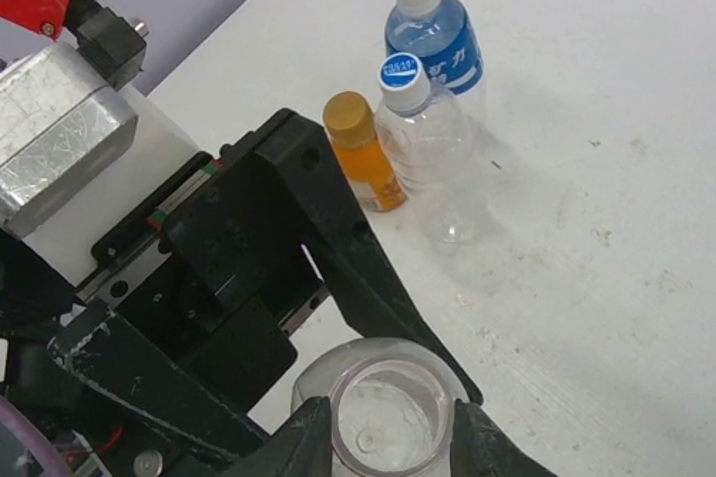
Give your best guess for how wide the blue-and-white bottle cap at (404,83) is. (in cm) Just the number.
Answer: 3.0
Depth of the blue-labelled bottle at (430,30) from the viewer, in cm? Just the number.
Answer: 44.1
